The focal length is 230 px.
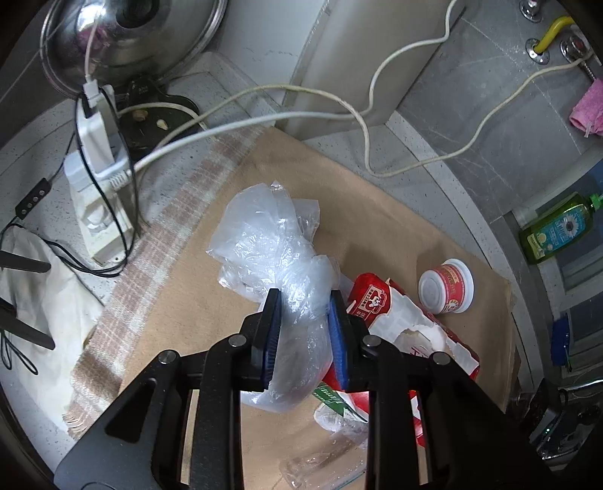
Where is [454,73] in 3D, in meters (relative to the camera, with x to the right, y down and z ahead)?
(0.291, -0.315, 0.284)

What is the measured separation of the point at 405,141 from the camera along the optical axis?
442 mm

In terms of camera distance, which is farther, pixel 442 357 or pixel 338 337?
pixel 338 337

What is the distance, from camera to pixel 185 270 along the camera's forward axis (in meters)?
0.190

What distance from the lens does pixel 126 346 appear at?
0.140 m

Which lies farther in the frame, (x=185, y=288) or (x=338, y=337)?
(x=185, y=288)

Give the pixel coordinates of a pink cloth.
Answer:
(588, 109)

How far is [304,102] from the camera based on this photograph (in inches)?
10.37

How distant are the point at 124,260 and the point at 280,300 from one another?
167 millimetres

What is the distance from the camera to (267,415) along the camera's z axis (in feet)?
0.517

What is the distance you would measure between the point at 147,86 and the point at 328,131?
303 millimetres

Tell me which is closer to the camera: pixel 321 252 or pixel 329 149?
pixel 321 252

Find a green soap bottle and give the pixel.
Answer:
(557,230)

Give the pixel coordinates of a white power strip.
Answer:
(94,196)

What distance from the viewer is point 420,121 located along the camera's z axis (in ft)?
1.318

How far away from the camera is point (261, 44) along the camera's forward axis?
0.240 metres

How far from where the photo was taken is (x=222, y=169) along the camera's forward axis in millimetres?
244

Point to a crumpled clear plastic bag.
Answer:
(271, 241)

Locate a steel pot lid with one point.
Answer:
(124, 34)

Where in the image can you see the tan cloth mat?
(339, 181)

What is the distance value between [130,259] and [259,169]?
6.85 inches

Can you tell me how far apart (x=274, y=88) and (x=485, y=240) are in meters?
0.500

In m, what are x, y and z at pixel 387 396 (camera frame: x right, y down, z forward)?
(0.024, 0.044, 0.051)
